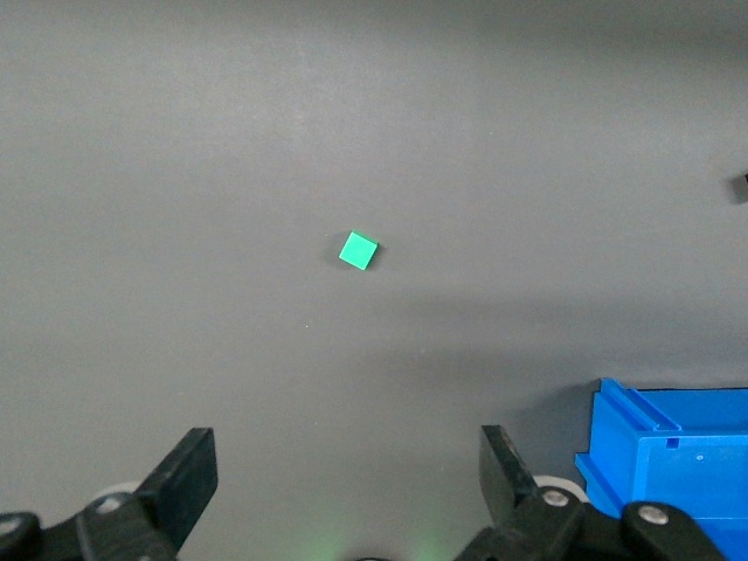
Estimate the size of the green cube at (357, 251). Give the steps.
Physical size ≈ 4.0 cm
Opposite edges: (351, 264), (365, 236)
Apparent size = sqrt((365 - 351)^2 + (264 - 236)^2) = 31 px
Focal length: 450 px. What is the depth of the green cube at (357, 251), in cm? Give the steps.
Distance = focal length * physical size / apparent size = 450 * 4.0 / 31 = 58.1 cm
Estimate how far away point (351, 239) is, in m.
0.57
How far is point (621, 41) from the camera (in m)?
0.52
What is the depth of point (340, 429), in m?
0.64
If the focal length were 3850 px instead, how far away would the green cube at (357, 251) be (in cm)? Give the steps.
Distance = focal length * physical size / apparent size = 3850 * 4.0 / 31 = 496.8 cm
